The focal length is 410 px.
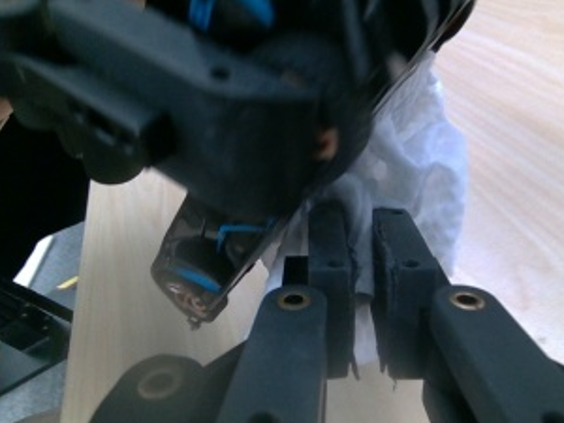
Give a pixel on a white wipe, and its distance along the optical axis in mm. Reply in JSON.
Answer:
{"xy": [423, 173], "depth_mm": 118}

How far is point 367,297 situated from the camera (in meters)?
0.11

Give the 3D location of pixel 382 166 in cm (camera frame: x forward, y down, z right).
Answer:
(11.8, -1.3, 3.0)

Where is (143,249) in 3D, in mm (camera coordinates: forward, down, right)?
(318, 28, -103)

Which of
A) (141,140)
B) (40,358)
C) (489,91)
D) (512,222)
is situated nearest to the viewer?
(141,140)

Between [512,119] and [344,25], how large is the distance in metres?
0.25

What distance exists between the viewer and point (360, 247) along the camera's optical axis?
0.11m

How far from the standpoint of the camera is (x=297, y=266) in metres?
0.11

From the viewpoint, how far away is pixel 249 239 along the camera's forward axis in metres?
0.08

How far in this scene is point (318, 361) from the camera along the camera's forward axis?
6.6 centimetres

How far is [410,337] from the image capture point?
88 millimetres

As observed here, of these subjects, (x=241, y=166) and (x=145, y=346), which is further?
(x=145, y=346)

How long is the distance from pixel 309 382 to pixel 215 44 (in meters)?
0.05

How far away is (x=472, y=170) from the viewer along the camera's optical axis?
23.1cm

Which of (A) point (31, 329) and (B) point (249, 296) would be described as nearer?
(B) point (249, 296)

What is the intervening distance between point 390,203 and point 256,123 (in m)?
0.09

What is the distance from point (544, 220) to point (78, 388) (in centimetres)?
27.5

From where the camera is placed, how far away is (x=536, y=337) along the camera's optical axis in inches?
6.19
